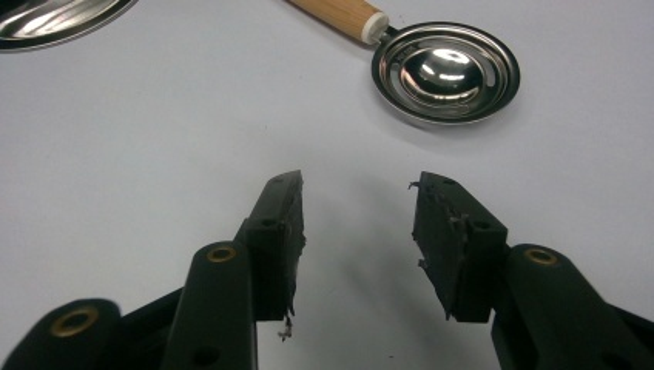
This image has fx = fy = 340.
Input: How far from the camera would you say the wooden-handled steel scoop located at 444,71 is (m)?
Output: 0.174
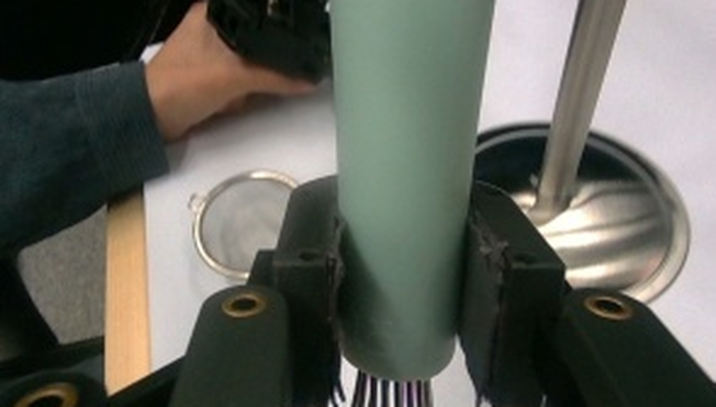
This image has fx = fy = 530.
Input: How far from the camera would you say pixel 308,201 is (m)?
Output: 0.097
